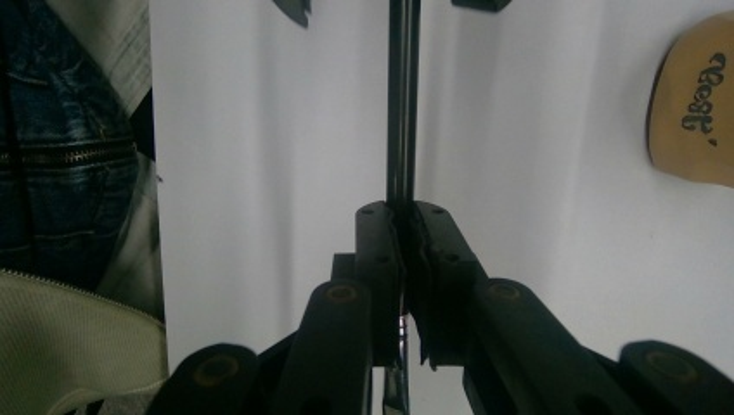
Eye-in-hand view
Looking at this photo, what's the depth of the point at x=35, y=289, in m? Roughly 0.205 m.
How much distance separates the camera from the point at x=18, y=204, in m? 0.208 m from the camera.
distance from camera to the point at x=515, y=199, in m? The depth is 0.204 m.
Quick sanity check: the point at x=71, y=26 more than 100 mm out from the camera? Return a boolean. True
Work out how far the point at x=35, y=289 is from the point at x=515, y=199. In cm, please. Somewhere around 26.7 cm.
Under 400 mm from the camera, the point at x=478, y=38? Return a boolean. True
